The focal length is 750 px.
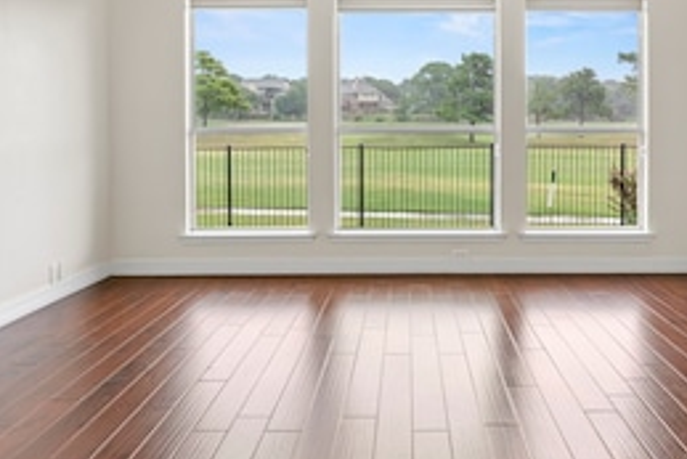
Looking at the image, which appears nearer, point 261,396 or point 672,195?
point 261,396

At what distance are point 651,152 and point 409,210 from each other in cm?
184

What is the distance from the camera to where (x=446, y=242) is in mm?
5516

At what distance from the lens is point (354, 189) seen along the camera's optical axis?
5.70 metres

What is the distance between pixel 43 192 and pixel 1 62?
868 mm

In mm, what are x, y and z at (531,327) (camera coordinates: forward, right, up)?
(4092, 1037, -519)

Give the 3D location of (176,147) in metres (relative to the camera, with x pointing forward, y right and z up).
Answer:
(5.60, -1.20, 0.63)

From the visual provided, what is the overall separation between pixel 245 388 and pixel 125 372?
24.0 inches

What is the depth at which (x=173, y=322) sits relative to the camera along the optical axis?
174 inches

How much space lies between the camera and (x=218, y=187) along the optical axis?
578 cm

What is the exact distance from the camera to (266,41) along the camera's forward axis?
561 cm

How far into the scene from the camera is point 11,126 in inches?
173

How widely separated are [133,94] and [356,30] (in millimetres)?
1698

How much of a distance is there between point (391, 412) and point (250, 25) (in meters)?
3.56

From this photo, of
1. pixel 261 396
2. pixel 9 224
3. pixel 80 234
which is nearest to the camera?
pixel 261 396

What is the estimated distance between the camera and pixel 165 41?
551 cm

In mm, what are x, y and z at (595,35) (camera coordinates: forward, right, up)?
(5355, 1904, 1463)

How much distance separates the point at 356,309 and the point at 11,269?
1958 millimetres

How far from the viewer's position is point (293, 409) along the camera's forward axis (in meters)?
3.03

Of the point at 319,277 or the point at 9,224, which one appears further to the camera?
the point at 319,277

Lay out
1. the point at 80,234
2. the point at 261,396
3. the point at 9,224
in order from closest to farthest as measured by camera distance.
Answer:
the point at 261,396
the point at 9,224
the point at 80,234

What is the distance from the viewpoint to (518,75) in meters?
5.36

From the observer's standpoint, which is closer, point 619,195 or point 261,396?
point 261,396
